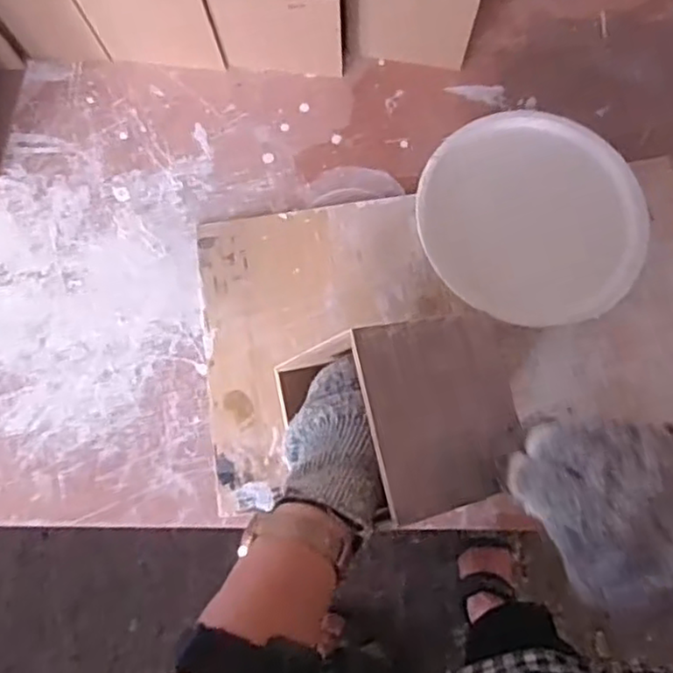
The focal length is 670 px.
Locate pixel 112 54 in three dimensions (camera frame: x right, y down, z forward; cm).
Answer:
(-20.3, -25.7, 58.3)

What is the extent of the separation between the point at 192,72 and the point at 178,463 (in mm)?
345

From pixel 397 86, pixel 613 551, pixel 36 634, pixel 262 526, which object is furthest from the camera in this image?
pixel 36 634

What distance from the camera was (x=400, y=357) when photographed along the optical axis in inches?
15.77

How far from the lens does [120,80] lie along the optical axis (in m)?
0.59

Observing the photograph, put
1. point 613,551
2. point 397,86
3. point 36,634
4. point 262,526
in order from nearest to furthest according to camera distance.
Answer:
point 613,551 < point 262,526 < point 397,86 < point 36,634

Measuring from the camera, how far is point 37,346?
55.0cm

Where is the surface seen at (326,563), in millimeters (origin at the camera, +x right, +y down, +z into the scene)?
(-4, 112, 367)

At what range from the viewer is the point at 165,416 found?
1.764 feet

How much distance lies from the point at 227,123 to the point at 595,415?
39.2cm

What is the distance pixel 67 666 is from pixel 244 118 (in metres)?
0.99

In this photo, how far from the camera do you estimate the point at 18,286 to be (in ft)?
1.83

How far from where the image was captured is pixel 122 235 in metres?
0.56

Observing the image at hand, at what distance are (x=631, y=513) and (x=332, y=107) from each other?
410mm

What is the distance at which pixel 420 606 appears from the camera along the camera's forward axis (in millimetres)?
1166

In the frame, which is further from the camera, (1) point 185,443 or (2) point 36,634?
(2) point 36,634

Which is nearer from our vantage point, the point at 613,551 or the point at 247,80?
the point at 613,551

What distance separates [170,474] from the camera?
53.1cm

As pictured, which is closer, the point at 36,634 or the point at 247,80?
the point at 247,80

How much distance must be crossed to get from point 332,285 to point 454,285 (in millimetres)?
104

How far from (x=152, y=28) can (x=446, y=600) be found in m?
0.99

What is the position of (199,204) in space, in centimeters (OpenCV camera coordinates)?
(-11.6, -11.5, 56.5)

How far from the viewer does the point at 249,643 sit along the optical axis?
0.33 m
